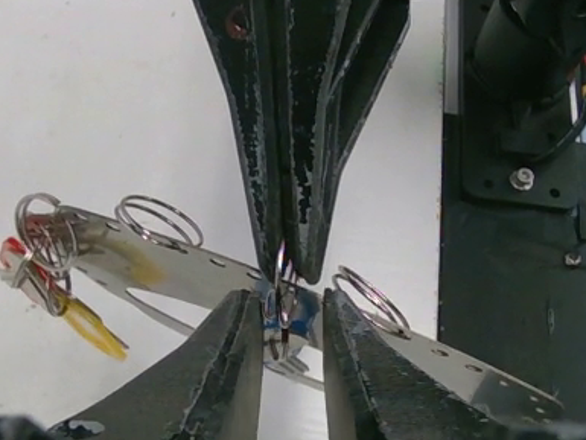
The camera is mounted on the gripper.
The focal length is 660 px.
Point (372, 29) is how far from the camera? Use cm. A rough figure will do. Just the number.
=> 16
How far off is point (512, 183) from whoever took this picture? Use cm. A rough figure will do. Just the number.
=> 39
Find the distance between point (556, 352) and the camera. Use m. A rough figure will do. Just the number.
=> 0.35
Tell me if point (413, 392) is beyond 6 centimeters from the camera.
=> Yep
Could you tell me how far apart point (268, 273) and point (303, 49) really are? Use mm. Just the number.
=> 51
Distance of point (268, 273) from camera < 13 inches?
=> Yep
